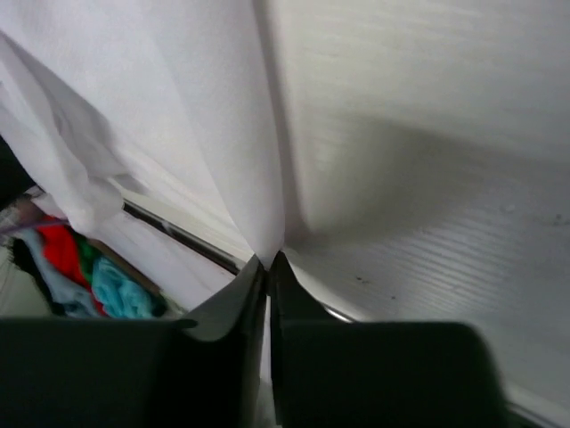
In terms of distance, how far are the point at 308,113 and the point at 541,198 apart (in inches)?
1.97

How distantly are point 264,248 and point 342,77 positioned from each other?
3.04 inches

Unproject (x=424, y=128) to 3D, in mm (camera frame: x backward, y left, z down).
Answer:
(-67, -27, -17)

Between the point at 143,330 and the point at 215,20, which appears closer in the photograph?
the point at 143,330

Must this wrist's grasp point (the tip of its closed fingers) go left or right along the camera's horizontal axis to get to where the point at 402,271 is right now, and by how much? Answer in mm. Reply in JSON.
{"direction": "right", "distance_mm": 43}

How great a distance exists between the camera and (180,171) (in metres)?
0.144

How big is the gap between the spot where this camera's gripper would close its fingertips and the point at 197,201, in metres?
0.044

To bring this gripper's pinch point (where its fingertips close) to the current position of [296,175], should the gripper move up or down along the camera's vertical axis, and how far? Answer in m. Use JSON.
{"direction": "up", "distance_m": 0.030}

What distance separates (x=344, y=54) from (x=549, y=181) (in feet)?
0.140

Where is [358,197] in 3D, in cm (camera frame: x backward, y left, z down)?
(-9.4, -2.0, -0.6)

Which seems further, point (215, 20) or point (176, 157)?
point (176, 157)

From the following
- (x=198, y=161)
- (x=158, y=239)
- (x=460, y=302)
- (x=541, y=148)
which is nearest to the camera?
(x=541, y=148)

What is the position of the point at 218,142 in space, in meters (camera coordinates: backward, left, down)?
(-0.104, 0.020, -0.023)

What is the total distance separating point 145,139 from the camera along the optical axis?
0.450 ft

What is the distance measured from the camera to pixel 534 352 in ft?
0.331

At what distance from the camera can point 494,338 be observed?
10.8 centimetres

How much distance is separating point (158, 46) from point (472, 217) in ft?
0.289

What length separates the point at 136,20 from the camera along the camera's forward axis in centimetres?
8.8

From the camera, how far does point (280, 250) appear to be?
0.139 meters

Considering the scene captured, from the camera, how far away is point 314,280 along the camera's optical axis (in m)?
0.157

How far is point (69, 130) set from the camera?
15.5cm

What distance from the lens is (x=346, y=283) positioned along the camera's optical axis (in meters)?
0.141

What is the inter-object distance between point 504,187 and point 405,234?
31 millimetres

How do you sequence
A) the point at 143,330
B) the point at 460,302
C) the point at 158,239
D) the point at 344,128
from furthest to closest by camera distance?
the point at 158,239, the point at 460,302, the point at 344,128, the point at 143,330

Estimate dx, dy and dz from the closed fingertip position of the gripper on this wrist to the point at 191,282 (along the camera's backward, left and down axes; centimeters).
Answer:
(-17.0, 8.0, 4.1)

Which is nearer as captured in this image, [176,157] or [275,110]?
[275,110]

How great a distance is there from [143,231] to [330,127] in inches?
8.99
